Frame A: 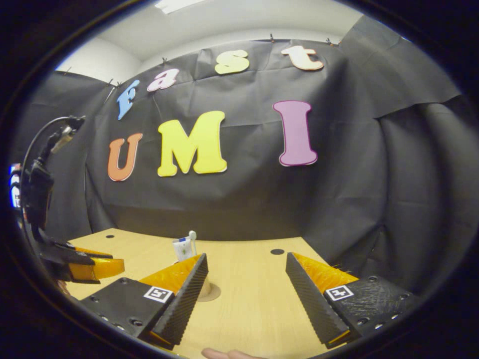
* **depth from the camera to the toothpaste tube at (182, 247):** 29.2 cm
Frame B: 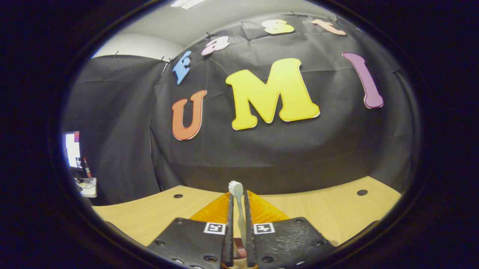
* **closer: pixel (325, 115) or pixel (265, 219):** pixel (265, 219)
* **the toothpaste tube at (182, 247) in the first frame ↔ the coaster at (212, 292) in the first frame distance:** 16.3 cm
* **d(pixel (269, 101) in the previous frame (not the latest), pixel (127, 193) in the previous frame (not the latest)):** 91.0 cm
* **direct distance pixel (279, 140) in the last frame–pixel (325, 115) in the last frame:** 21.0 cm
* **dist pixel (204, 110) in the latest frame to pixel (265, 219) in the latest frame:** 63.8 cm
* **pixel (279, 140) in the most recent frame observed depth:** 44.0 cm
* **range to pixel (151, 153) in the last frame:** 81.4 cm
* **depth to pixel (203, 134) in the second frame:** 60.8 cm
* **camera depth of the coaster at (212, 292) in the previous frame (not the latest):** 30.0 cm
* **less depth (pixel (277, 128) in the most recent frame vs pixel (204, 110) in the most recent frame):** pixel (277, 128) in the most recent frame
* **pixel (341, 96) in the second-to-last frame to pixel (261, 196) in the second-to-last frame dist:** 63.1 cm
